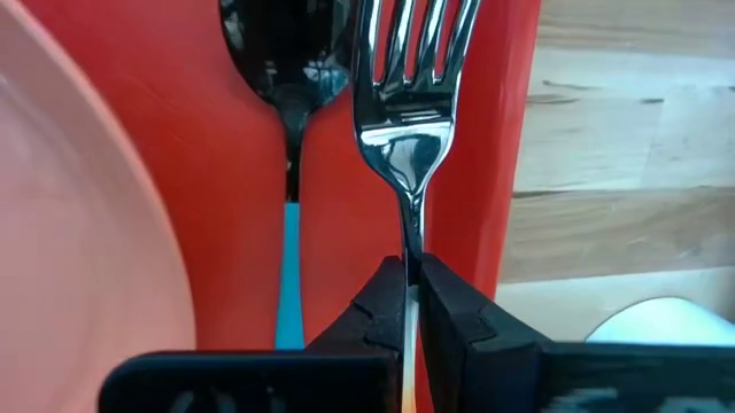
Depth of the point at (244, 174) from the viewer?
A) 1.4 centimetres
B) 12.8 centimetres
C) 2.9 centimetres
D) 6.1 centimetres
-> B) 12.8 centimetres
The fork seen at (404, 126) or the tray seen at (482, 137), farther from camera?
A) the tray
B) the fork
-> A) the tray
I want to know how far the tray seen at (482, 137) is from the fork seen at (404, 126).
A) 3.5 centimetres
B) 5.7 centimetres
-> A) 3.5 centimetres
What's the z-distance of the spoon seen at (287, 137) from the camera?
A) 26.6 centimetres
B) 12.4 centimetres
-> B) 12.4 centimetres
